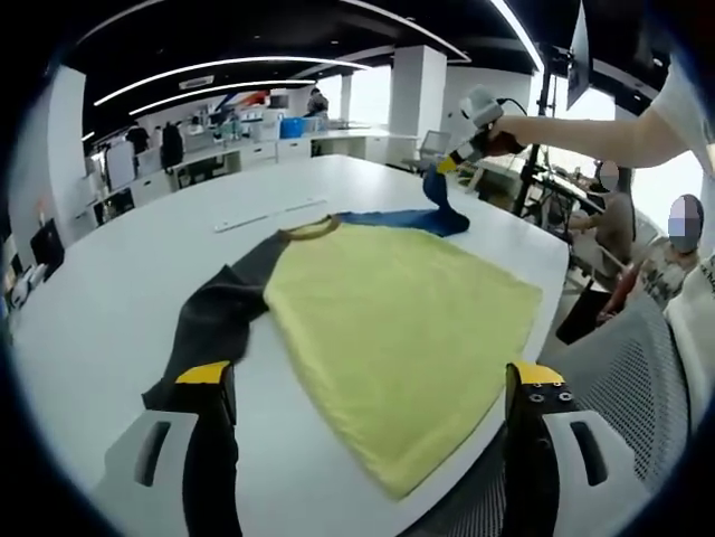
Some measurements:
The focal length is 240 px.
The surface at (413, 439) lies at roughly 16.0 cm from the camera.
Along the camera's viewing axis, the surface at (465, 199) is 69.1 cm out.
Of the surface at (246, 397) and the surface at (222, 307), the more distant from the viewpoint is the surface at (222, 307).
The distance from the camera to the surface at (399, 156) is 345.5 cm.
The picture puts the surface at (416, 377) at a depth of 21.4 cm.
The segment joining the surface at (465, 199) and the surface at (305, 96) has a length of 677.6 cm.
